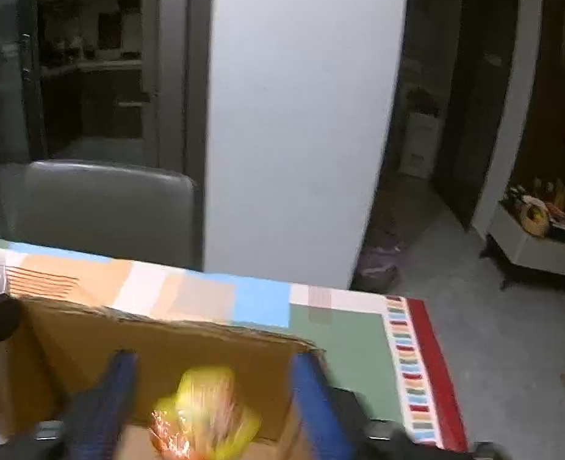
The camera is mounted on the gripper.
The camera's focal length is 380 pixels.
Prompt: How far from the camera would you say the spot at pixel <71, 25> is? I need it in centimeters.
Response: about 291.5 centimeters

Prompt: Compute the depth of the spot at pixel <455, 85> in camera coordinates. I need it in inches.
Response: about 111.5 inches

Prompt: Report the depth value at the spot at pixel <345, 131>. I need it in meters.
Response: about 1.216 meters

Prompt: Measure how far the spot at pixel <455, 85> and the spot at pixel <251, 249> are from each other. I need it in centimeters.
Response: about 251.1 centimeters

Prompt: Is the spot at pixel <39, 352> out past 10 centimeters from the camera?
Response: yep

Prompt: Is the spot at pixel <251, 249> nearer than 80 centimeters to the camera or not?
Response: nope

